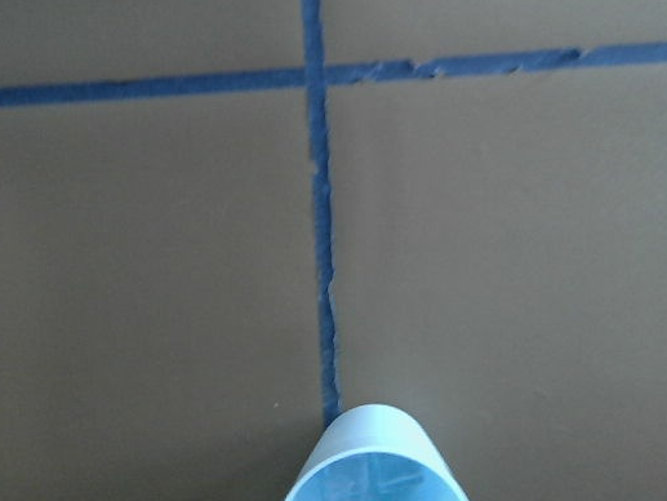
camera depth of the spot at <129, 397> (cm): 30.9
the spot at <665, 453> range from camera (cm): 29.5
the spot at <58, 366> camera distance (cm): 31.0
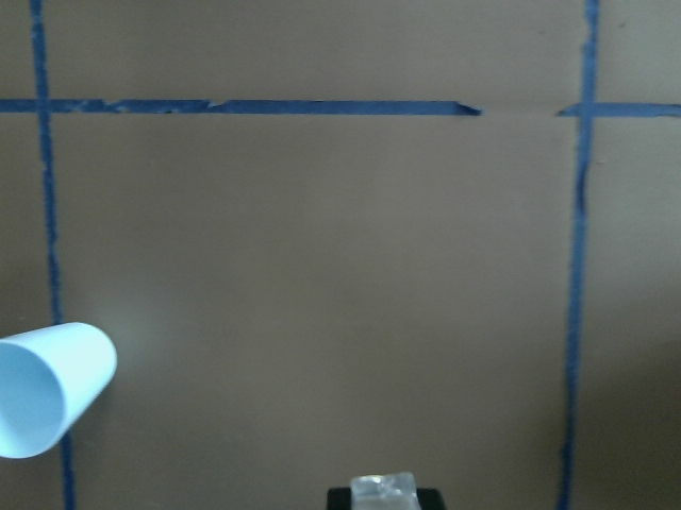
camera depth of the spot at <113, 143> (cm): 36.2
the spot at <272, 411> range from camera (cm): 38.1
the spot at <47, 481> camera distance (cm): 39.7
